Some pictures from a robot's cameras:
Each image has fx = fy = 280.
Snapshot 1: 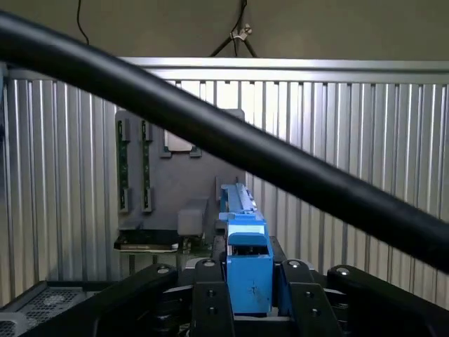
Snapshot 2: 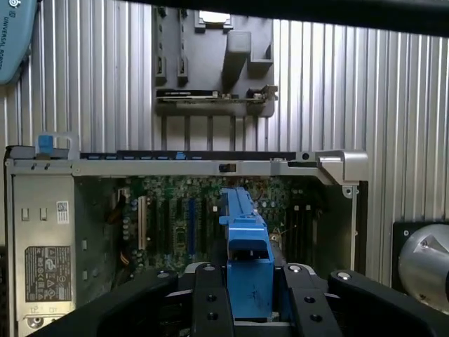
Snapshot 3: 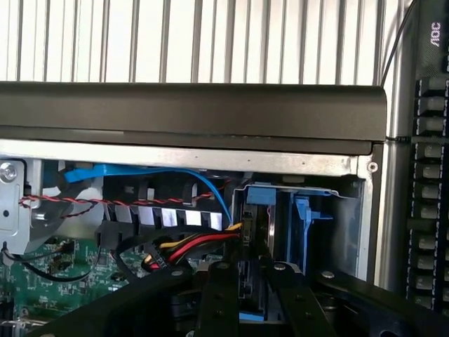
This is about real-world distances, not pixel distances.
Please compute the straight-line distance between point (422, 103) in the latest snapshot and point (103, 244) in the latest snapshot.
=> Just about 32.7 centimeters.
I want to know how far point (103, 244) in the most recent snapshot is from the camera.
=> Estimated at 24.3 centimeters.
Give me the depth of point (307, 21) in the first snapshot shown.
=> Looks like 131.7 centimeters.
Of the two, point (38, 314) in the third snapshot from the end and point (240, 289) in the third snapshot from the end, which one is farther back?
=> That's point (38, 314) in the third snapshot from the end.
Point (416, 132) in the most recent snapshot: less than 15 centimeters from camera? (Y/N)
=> N
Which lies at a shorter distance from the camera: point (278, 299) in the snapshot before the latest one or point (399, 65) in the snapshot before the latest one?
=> Should be point (278, 299) in the snapshot before the latest one.
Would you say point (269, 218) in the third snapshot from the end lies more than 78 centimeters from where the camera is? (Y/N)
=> N
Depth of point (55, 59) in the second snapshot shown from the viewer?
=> The camera is 46.1 centimeters from point (55, 59) in the second snapshot shown.
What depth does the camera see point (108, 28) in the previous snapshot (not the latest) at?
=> The camera is 46.4 centimeters from point (108, 28) in the previous snapshot (not the latest).
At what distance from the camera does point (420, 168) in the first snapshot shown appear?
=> Roughly 46.2 centimeters from the viewpoint.
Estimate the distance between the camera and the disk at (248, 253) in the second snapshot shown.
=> 12.1 centimeters.
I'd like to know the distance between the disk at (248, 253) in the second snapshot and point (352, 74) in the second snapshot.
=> About 48.3 centimeters.
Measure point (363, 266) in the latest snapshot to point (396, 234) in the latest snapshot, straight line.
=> 18.8 centimeters
